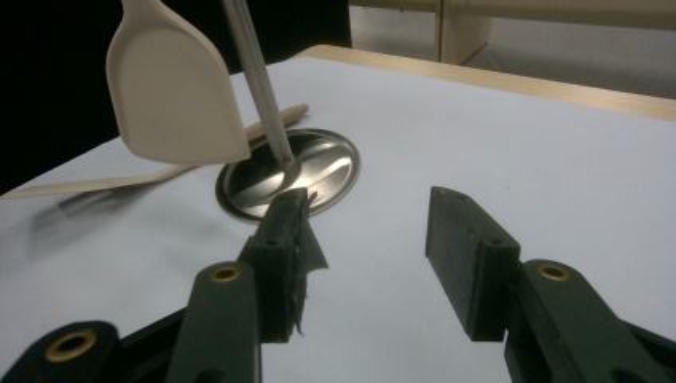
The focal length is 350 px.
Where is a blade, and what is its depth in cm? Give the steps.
Pixel: (172, 88)
Edges: (112, 97), (226, 69)
Apparent size = √((226 - 112)² + (97 - 69)²) = 117 px
True size ≈ 8.5 cm
Depth = focal length · true size / apparent size = 350 · 8.5 / 117 = 25.4 cm
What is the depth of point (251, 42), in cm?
26.0
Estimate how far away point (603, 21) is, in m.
1.239
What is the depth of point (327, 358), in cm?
20.9
